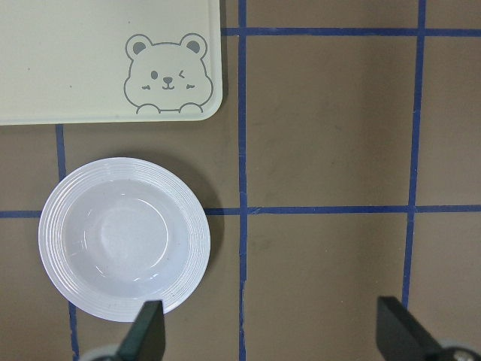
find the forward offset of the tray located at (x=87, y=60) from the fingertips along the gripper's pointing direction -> 31.0 centimeters
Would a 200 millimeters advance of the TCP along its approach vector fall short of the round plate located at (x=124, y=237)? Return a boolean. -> true
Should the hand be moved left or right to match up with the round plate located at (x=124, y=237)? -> left
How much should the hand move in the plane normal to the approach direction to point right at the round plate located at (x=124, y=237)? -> 17.6 centimeters left; 5.6 centimeters down
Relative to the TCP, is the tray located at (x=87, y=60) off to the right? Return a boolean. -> false
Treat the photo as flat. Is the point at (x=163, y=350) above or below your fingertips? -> below
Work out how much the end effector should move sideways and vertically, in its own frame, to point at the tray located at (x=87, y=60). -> 21.2 centimeters left; 17.9 centimeters up
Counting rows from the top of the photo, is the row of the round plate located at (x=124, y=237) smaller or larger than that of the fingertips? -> smaller
